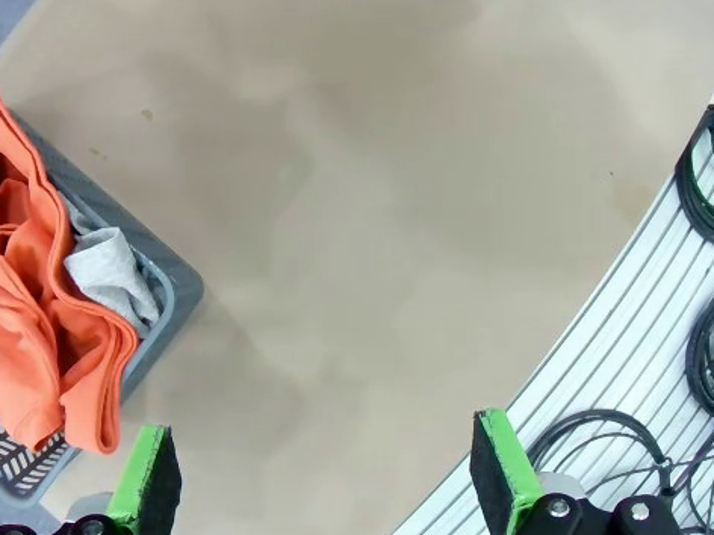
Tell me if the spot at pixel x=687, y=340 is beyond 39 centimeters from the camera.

yes

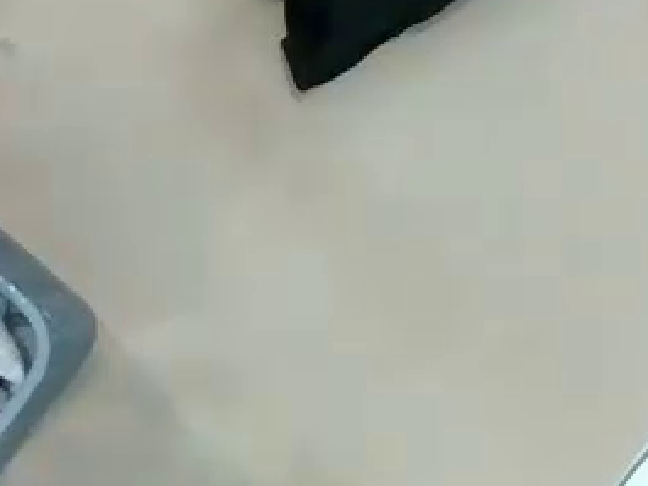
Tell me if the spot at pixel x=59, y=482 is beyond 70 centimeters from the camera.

no

